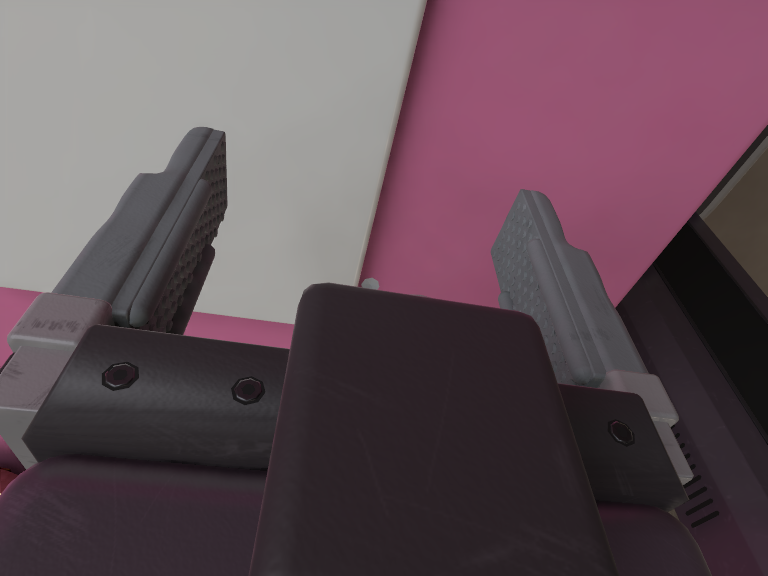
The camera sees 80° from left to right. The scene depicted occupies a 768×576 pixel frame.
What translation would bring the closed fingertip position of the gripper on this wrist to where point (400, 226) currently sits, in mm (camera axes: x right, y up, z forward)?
(13, 3, 99)

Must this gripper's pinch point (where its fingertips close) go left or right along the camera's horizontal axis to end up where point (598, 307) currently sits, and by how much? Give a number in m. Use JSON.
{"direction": "right", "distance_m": 0.058}

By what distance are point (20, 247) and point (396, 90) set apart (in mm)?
221

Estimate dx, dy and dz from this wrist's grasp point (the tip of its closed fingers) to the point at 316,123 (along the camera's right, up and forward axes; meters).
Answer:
(-0.026, 0.042, 0.049)

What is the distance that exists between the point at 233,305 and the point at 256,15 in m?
0.17

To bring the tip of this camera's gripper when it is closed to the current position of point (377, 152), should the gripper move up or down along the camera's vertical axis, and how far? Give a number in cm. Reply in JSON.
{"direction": "up", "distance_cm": 3.2}

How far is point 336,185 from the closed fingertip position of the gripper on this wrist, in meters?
0.08

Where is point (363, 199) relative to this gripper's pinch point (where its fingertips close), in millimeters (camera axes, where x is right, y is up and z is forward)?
(-6, 14, 77)

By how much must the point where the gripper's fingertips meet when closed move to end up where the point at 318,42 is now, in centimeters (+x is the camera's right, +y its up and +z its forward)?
(-2.2, 6.6, 2.5)

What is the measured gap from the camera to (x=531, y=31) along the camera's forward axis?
186mm

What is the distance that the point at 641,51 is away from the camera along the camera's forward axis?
0.629 ft

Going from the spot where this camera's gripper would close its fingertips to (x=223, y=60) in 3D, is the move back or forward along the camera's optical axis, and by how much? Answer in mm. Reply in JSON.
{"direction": "forward", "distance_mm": 30}

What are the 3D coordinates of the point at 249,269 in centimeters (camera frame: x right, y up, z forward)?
(-7.7, 1.1, 26.5)

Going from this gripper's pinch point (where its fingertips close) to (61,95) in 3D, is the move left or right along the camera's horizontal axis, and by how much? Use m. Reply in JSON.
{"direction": "left", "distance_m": 0.132}

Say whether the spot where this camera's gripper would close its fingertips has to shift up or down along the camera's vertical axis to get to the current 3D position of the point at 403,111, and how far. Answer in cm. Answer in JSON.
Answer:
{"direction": "up", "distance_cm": 4.9}

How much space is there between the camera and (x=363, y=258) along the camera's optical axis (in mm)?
262

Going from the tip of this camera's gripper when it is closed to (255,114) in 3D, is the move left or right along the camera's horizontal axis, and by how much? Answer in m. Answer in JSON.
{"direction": "left", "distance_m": 0.052}

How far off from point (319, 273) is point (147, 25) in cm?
14.0

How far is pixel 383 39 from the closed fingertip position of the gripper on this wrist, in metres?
0.07

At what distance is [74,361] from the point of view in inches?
2.57
